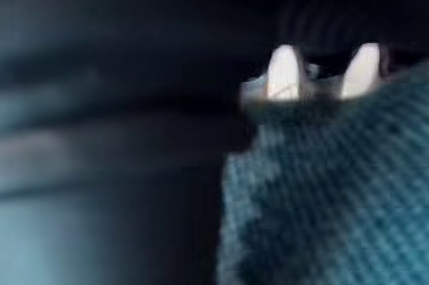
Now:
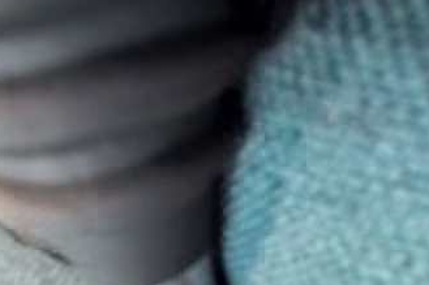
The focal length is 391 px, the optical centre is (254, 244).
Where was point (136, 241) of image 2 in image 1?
moved
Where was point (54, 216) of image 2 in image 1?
moved
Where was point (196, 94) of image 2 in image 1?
moved
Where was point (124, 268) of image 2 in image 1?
moved
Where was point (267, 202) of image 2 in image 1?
moved
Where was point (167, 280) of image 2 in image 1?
moved
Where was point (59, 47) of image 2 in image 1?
moved
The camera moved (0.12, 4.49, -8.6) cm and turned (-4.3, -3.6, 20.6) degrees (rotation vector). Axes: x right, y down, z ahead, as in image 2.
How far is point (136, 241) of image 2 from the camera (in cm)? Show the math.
Same point in image 1: it moved, so can't triangulate
Estimated depth ≈ 6.8 cm
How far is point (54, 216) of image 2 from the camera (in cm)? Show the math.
Same point in image 1: it moved, so can't triangulate
Estimated depth ≈ 6.1 cm
